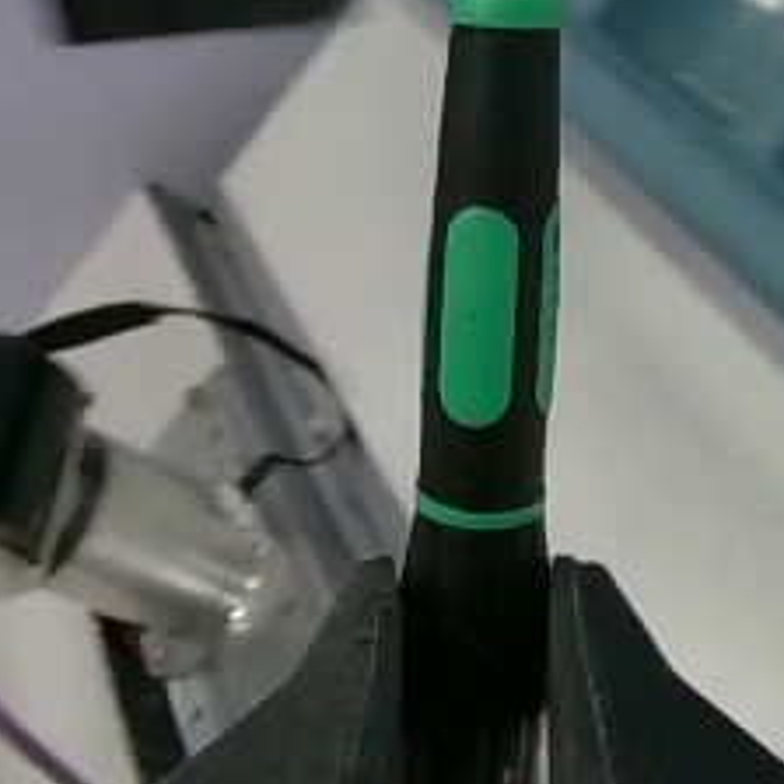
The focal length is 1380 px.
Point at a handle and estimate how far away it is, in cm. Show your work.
Position in the image: (477, 474)
Edges: (421, 448), (544, 451)
Apparent span = √((544 − 421)² + (451 − 448)²) = 123 px
Physical span ≈ 1.2 cm
Depth = focal length × physical span ÷ apparent span = 1380 × 1.2 ÷ 123 = 13.5 cm
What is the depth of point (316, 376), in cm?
60.1
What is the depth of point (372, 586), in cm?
13.0
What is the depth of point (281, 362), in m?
0.623
